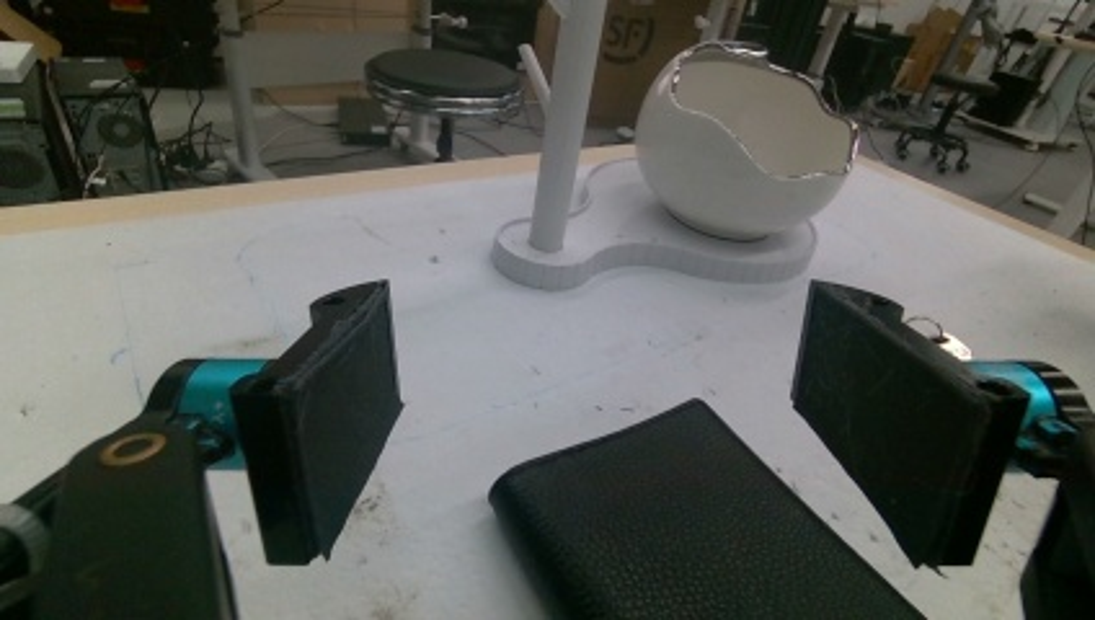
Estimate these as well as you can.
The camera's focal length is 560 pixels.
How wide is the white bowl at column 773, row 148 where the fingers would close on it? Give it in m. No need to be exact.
Approx. 0.12 m

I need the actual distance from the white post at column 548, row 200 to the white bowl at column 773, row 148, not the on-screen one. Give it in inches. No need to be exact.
Approx. 7 in

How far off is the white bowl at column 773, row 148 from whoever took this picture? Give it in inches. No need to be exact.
Approx. 15 in

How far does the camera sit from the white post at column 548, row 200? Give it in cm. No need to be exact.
Approx. 31 cm

